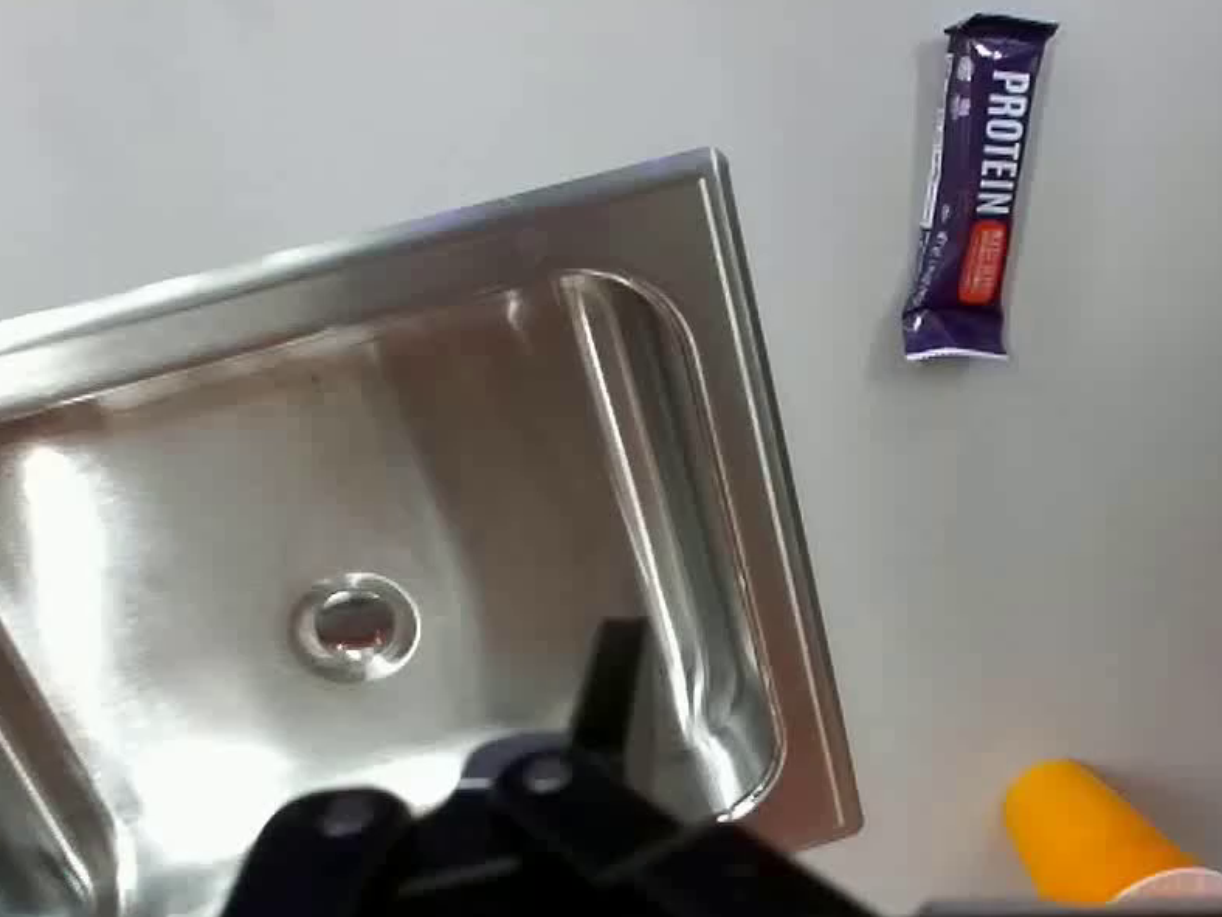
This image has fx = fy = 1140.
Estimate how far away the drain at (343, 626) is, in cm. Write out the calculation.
Physical size ~ 6.3 cm
Endpoints: (292, 626), (417, 626)
Size in the image = 417 - 292 = 125 px
Distance from the camera = focal length * physical size / size in the image = 1140 * 6.3 / 125 = 57.5 cm
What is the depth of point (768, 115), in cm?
46.8
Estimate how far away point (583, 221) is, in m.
0.466
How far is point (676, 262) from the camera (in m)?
0.481
